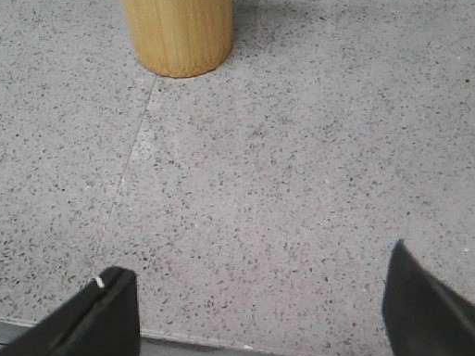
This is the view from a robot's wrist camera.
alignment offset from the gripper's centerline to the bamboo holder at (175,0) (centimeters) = 5.2 left, 7.0 up
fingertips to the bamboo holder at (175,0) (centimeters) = 23.0
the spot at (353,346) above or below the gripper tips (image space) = below
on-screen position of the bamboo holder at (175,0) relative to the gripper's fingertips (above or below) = above
